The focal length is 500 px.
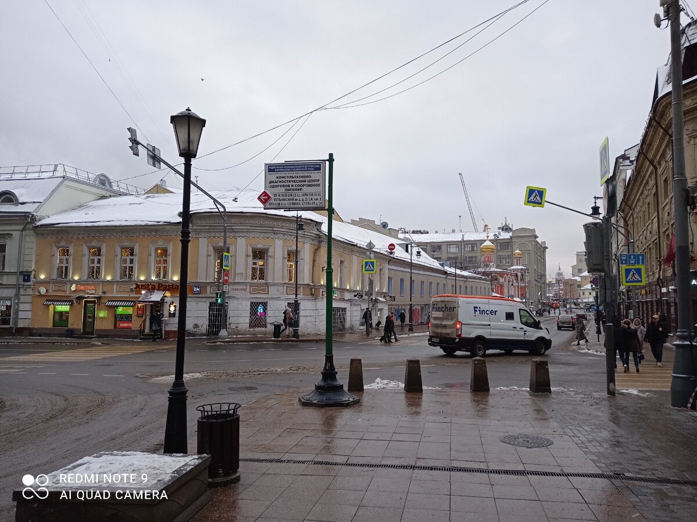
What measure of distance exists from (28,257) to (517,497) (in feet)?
128

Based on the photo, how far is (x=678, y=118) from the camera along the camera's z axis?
10.4m

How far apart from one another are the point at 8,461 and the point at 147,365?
11.4 m

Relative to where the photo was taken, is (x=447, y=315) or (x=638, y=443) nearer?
(x=638, y=443)

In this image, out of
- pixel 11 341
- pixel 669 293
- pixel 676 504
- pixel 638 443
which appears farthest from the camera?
pixel 11 341

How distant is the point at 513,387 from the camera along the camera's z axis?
1278cm

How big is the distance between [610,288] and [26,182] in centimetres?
4331

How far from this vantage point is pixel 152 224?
34188 millimetres

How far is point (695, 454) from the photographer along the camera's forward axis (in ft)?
22.0

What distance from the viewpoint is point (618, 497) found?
5.17 m

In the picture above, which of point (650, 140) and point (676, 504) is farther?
point (650, 140)

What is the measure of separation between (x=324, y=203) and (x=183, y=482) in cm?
701

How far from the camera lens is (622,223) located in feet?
169

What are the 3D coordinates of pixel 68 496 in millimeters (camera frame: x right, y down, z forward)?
(-2284, 1919, 4047)

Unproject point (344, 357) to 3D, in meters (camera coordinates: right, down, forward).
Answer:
(-0.16, 4.06, 20.86)

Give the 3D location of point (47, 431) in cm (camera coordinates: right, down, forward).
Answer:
(-537, 303, 887)

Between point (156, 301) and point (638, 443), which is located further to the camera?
point (156, 301)

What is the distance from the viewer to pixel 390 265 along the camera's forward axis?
51.9m

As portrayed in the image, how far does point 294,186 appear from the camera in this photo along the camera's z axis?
1077cm

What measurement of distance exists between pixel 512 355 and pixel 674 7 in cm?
1500

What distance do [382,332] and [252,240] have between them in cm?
1387

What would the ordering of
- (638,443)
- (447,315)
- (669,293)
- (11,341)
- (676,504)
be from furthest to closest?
(11,341) → (669,293) → (447,315) → (638,443) → (676,504)

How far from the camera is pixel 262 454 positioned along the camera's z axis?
666 centimetres
